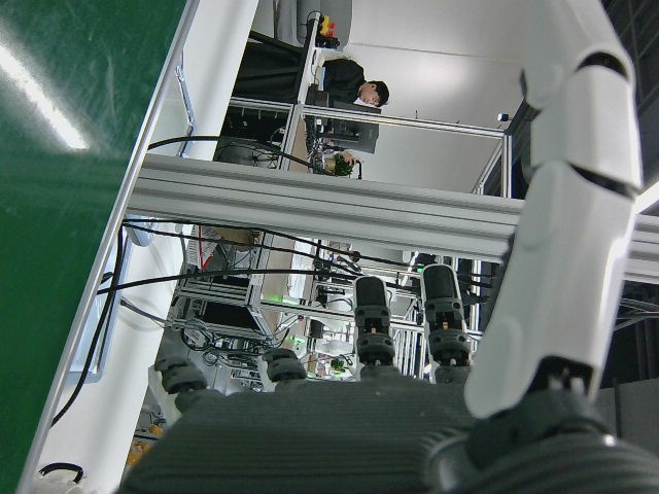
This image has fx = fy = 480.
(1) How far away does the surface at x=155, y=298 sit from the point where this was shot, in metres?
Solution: Approx. 1.078m.
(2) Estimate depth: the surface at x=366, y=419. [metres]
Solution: Approx. 0.092m.
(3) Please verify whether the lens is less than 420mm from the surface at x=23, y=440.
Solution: Yes.
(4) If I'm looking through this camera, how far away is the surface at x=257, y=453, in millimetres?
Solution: Approx. 81mm.
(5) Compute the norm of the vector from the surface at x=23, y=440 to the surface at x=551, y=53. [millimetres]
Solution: Approx. 299mm.
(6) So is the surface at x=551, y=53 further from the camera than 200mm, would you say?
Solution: No.
